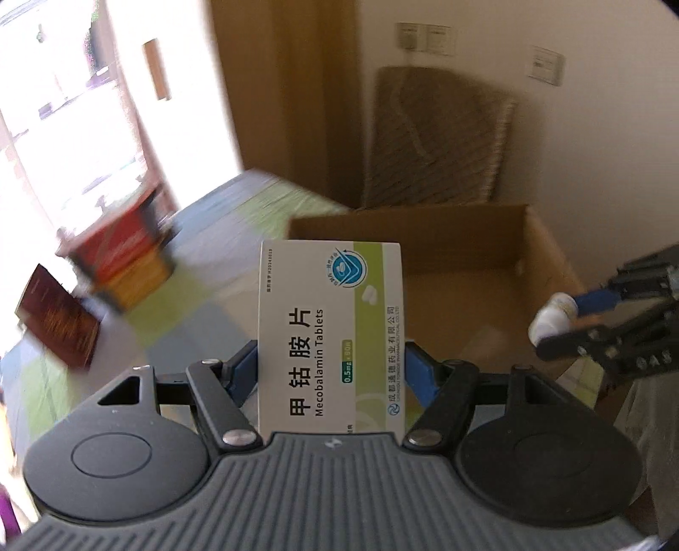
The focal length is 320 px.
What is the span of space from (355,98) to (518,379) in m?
1.03

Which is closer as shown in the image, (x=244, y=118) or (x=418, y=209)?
(x=418, y=209)

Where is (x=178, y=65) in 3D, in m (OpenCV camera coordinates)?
(-0.417, -0.556, 0.638)

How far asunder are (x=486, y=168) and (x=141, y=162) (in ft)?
4.52

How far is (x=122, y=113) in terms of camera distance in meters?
1.04

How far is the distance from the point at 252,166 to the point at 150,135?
754 millimetres

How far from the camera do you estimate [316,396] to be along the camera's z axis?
132mm

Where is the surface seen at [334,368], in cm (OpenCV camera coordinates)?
(0.0, 4.2, 13.6)

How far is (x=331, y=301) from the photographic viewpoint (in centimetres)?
14.6

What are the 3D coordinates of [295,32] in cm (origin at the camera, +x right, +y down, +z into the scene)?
(-9.7, -60.8, 62.5)

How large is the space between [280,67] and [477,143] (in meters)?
0.53

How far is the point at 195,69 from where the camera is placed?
0.60 metres

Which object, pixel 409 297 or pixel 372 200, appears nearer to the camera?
pixel 409 297

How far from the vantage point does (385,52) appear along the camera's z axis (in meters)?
0.78

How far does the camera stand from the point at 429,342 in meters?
0.39

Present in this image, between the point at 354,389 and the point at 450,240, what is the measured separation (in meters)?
0.34

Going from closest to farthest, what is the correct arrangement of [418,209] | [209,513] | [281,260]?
[209,513]
[281,260]
[418,209]

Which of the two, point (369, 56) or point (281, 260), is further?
point (369, 56)

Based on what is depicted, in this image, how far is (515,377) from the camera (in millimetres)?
81

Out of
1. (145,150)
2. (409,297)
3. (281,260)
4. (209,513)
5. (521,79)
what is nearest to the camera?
(209,513)

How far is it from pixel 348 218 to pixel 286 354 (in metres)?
0.28

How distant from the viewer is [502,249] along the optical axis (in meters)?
0.43

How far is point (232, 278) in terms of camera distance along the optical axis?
49.8cm
